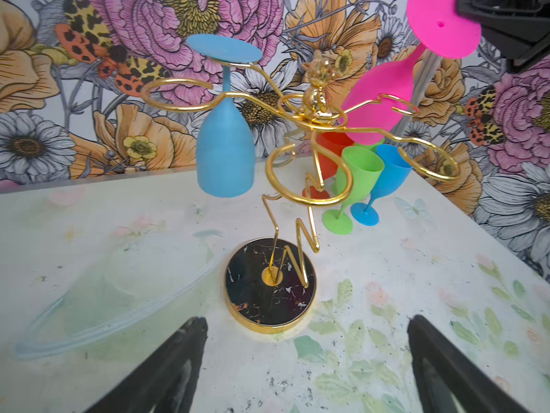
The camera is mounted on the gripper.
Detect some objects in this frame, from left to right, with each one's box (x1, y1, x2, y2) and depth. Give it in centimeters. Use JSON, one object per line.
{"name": "clear plastic lid", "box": [14, 231, 221, 359], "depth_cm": 36.1}
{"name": "gold wine glass holder", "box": [140, 51, 460, 333], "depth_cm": 20.8}
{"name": "blue plastic goblet", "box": [187, 34, 263, 198], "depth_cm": 28.6}
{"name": "green plastic goblet", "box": [322, 146, 384, 235], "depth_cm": 48.7}
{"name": "blue plastic goblet", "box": [351, 144, 412, 226], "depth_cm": 45.9}

